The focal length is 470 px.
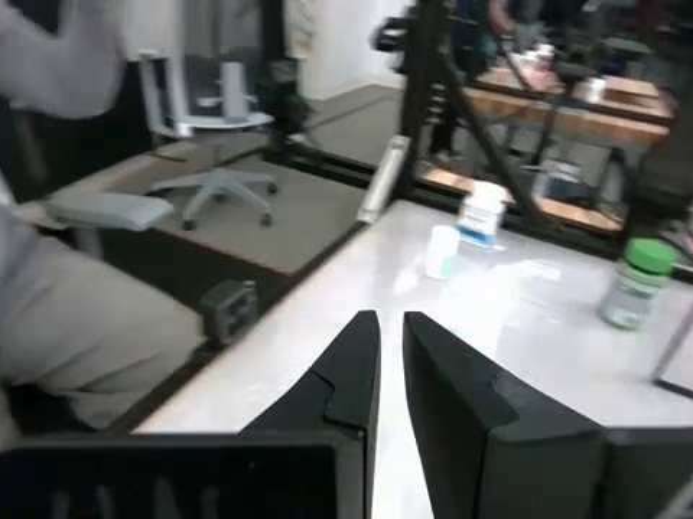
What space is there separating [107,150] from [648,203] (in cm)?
311.8

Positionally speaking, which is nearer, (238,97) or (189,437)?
(189,437)

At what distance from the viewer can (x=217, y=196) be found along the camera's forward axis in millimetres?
2887

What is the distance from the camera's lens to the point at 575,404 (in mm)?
423

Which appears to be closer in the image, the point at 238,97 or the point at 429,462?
the point at 429,462

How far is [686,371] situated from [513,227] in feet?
1.034

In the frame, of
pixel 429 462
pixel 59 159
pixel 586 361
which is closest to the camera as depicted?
pixel 429 462

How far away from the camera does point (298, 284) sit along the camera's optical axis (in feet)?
1.778

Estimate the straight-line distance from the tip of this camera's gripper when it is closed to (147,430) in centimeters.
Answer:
33.8

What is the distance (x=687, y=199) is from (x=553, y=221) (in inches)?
7.06

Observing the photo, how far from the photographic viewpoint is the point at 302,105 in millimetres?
843

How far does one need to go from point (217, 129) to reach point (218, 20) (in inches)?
19.11

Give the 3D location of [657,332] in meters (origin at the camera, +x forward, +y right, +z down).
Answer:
(0.531, 0.361, 0.084)

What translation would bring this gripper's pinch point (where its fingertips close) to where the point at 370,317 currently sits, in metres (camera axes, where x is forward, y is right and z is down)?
(-0.007, -0.008, -0.005)

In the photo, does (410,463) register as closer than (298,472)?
No

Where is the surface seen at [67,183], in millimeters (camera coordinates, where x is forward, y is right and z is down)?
(2742, -1617, -439)

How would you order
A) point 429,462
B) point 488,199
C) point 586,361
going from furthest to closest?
1. point 488,199
2. point 586,361
3. point 429,462

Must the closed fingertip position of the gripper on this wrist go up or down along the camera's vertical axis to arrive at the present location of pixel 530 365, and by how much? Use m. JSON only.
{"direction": "down", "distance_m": 0.088}

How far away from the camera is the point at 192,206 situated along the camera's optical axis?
2.620 meters

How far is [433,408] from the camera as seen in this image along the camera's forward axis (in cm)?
8.5

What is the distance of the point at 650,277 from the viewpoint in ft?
1.618

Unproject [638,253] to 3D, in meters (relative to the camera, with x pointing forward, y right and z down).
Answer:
(0.496, 0.316, -0.007)

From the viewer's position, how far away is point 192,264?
2221 mm

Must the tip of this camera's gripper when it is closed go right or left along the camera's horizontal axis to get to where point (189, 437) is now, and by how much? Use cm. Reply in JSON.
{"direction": "left", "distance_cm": 2.6}

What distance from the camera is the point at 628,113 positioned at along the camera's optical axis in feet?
5.151

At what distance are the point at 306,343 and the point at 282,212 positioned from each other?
237.4 cm

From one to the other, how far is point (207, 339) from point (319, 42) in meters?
4.429
